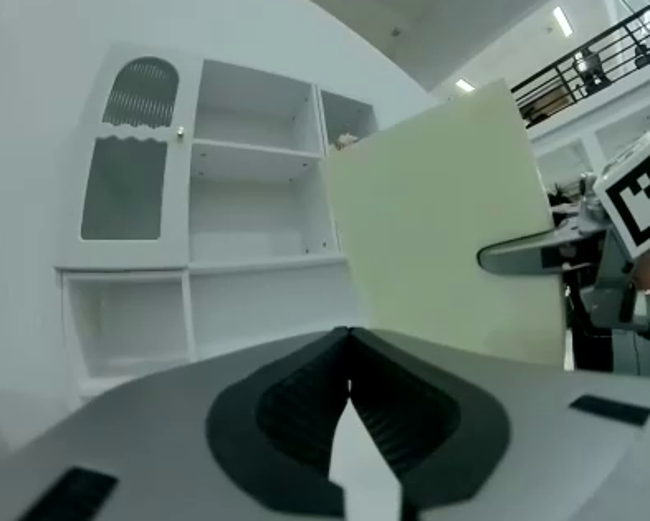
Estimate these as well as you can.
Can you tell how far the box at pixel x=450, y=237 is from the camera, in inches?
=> Looks like 10.1 inches.
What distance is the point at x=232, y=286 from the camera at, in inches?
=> I'd estimate 31.0 inches.
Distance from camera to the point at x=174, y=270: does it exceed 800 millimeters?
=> No.
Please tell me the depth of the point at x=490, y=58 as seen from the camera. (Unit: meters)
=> 3.572 meters.
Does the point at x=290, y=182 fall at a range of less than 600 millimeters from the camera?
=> No.
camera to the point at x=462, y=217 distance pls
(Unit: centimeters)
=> I'd estimate 24.6 centimeters.
